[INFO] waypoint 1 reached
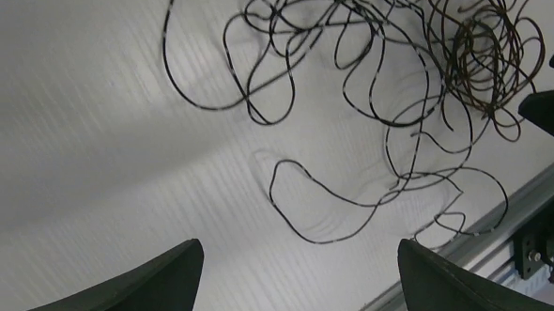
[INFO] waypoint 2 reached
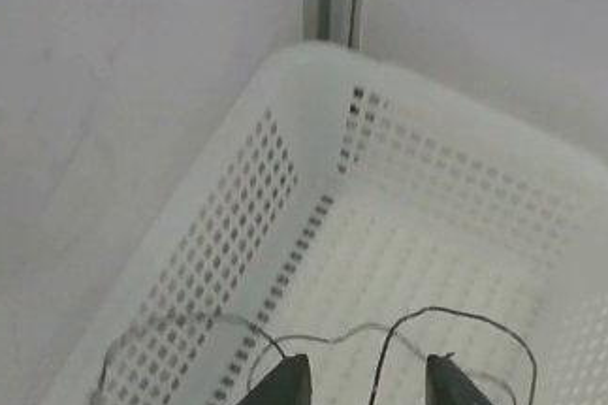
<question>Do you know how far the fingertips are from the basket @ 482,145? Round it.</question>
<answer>0.33 metres.</answer>
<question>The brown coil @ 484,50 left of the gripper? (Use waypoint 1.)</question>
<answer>No.</answer>
